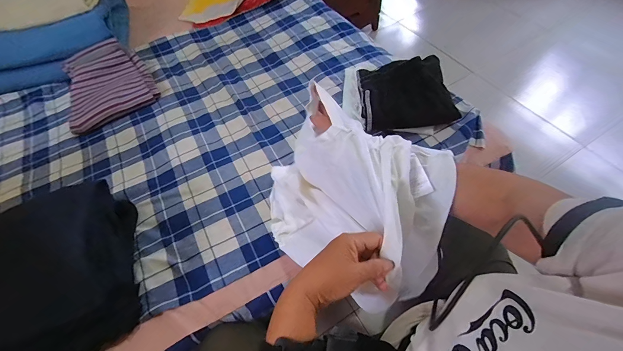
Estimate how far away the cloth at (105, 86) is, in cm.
86.3
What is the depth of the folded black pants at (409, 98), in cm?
69.7
